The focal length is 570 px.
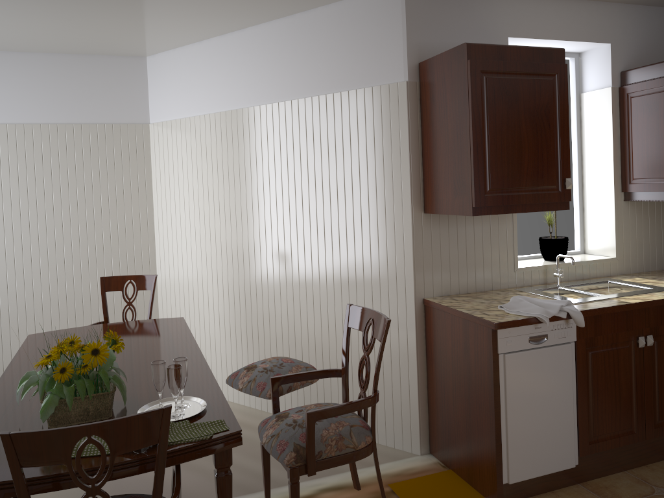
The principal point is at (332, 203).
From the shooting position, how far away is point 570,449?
2.59m

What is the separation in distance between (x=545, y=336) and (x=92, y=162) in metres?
3.25

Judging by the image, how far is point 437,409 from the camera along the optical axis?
115 inches

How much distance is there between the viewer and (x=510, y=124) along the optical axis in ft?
8.61

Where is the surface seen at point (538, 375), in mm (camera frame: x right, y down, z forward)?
(909, 757, 2523)

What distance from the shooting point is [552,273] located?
3.28 m

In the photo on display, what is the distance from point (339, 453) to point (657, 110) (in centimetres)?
258

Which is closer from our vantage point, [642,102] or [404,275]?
[404,275]

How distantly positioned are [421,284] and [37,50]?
10.1 feet

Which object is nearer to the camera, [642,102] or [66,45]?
[642,102]

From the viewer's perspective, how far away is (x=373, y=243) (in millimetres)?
3111

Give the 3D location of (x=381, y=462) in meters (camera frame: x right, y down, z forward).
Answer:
(0.25, 1.33, 2.94)

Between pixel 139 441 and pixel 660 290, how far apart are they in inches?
106

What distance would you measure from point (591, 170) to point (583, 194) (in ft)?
0.54

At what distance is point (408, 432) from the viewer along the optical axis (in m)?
3.03

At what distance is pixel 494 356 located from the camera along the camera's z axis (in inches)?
96.7

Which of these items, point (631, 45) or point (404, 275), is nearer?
point (404, 275)

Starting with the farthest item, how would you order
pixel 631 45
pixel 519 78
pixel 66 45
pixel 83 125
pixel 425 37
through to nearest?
pixel 83 125 → pixel 66 45 → pixel 631 45 → pixel 425 37 → pixel 519 78

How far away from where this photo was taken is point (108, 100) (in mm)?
4197

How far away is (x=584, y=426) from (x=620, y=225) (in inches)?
52.9

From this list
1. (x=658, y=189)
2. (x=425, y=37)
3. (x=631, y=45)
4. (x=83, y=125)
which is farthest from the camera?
(x=83, y=125)

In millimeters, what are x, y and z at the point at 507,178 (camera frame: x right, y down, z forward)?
(802, -112, 2620)

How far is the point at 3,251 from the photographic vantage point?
3.96 metres
